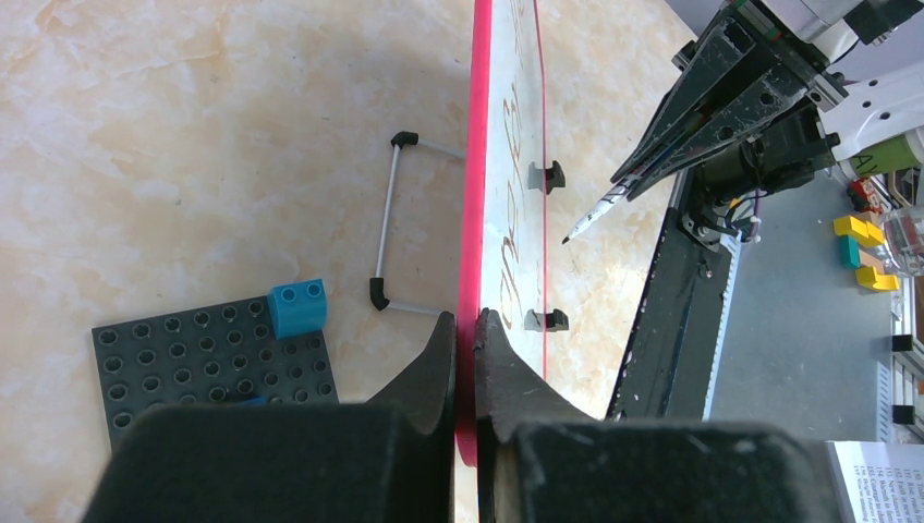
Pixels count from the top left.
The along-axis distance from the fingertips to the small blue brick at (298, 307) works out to 8.9 centimeters.
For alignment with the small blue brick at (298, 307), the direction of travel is left.
